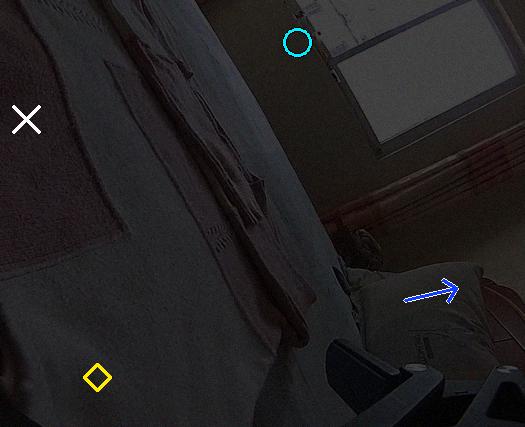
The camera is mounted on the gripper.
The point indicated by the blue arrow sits 107.3 centimeters from the camera.
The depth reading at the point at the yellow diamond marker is 14.6 centimeters.
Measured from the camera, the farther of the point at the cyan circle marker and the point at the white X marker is the point at the cyan circle marker.
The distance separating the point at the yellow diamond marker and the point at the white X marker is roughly 12.7 centimeters.
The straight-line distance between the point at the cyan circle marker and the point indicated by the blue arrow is 201.6 centimeters.
